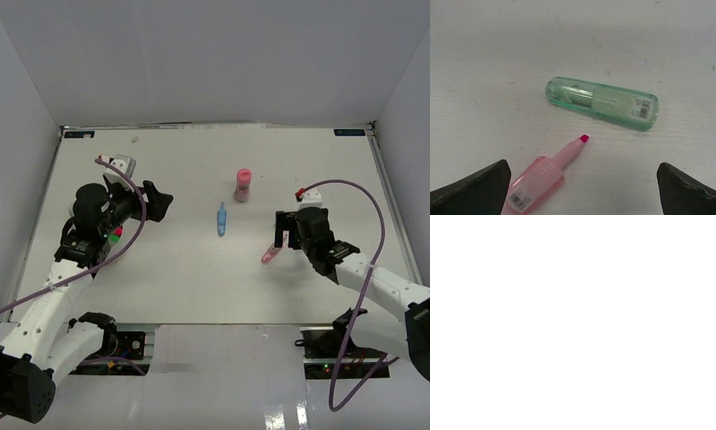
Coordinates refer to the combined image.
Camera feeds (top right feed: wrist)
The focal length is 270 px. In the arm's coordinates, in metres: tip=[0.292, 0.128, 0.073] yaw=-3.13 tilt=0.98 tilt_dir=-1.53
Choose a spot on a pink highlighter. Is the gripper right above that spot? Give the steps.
Pink highlighter: at (534, 188)
Spot straight below the gripper: (589, 167)
Error right in the picture: about -0.039 m
Error up in the picture: about -0.016 m
Picture right, in the arm's axes = (cos(yaw), sin(yaw)) = (cos(-3.13), sin(-3.13)) = (-1.000, -0.012)
Picture up, in the arm's axes = (-sin(yaw), cos(yaw)) = (0.012, -1.000)
Move = error right * picture right + error up * picture up = -0.039 * (-1.000, -0.012) + (-0.016) * (0.012, -1.000) = (0.039, 0.016) m
New position = tip + move = (0.292, 0.128) + (0.039, 0.016) = (0.331, 0.144) m
Distance to move = sqrt(0.039^2 + 0.016^2) = 0.042 m
Lined up (within 0.02 m)? 0.042 >= 0.02, so no
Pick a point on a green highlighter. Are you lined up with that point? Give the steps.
Green highlighter: at (601, 104)
Spot straight below the gripper: (589, 167)
Error right in the picture: about 0.009 m
Error up in the picture: about 0.048 m
Picture right, in the arm's axes = (cos(yaw), sin(yaw)) = (cos(-3.13), sin(-3.13)) = (-1.000, -0.012)
Picture up, in the arm's axes = (-sin(yaw), cos(yaw)) = (0.012, -1.000)
Move = error right * picture right + error up * picture up = 0.009 * (-1.000, -0.012) + 0.048 * (0.012, -1.000) = (-0.008, -0.048) m
New position = tip + move = (0.292, 0.128) + (-0.008, -0.048) = (0.284, 0.080) m
Distance to move = sqrt((-0.008)^2 + (-0.048)^2) = 0.049 m
Lined up (within 0.02 m)? 0.049 >= 0.02, so no
